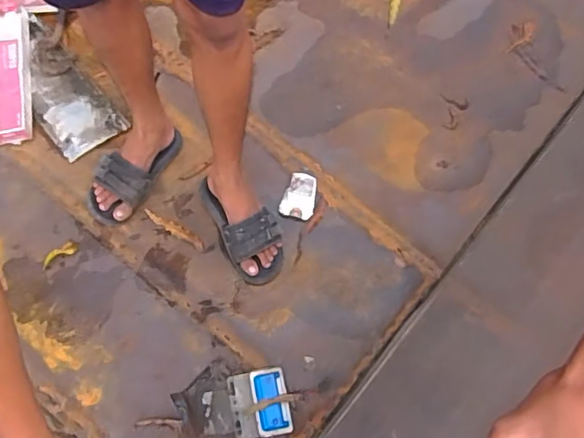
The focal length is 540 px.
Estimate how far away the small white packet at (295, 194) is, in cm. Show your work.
Edge pixels: (299, 171), (299, 221)
Physical span ≈ 10.8 cm
Span in the image = 221 - 171 = 50 px
Distance from the camera = focal length × physical span / span in the image = 540 × 10.8 / 50 = 116.6 cm
